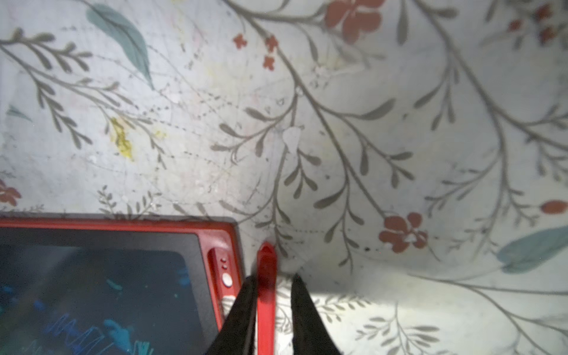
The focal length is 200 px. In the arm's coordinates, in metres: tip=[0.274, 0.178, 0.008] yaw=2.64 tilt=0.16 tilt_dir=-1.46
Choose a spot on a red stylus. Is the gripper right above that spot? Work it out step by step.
Red stylus: pixel (266, 271)
Where the gripper would land: (276, 287)
Gap right in the picture ≈ -0.004 m
Gap up in the picture ≈ 0.011 m
Picture right, in the arm's axes = (cos(yaw), sin(yaw)) = (cos(2.64), sin(2.64)) = (-0.877, 0.481)
Picture up, in the arm's axes = (-sin(yaw), cos(yaw)) = (-0.481, -0.877)
Move = gap right * picture right + gap up * picture up = -0.004 * (-0.877, 0.481) + 0.011 * (-0.481, -0.877) = (-0.002, -0.012) m
Goal = tip + move = (0.274, 0.178) + (-0.002, -0.012) = (0.272, 0.166) m
Distance to move = sqrt((-0.002)^2 + (-0.012)^2) = 0.012 m
Lined up (within 0.02 m)? 0.012 < 0.02, so yes
